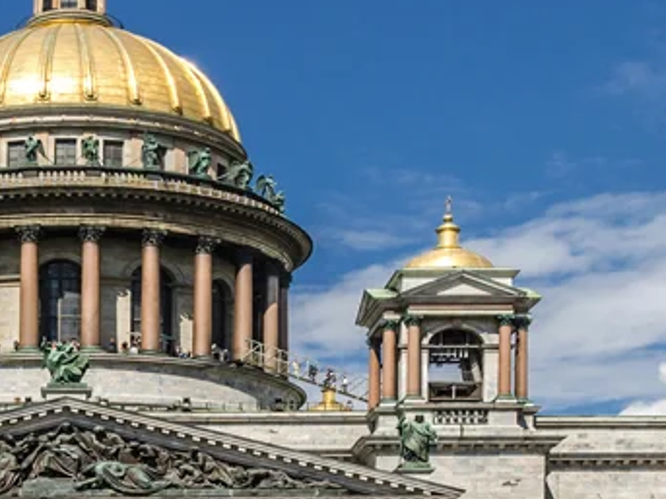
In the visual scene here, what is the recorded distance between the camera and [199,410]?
260 ft

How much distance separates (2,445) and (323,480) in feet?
31.9

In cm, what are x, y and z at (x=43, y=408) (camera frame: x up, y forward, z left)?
(-481, 6700, 870)

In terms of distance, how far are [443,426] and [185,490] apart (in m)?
10.4

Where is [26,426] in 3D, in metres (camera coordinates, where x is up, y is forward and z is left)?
(-5.36, 67.12, 9.25)

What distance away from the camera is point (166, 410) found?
255 ft

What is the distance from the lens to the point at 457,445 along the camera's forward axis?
73260 millimetres

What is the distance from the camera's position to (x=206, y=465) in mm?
67494

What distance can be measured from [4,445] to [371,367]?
54.3 feet

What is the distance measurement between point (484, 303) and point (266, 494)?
11518 mm

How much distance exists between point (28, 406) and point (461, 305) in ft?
50.3

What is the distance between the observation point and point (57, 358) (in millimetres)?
69182

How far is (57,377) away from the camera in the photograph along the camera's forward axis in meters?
68.9

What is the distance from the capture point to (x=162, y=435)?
2661 inches

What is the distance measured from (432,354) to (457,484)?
15.8 ft

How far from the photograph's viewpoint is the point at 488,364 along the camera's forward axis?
74.7 meters

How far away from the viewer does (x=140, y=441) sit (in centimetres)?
6752

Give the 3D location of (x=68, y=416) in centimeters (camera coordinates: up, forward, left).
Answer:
(-505, 6715, 795)
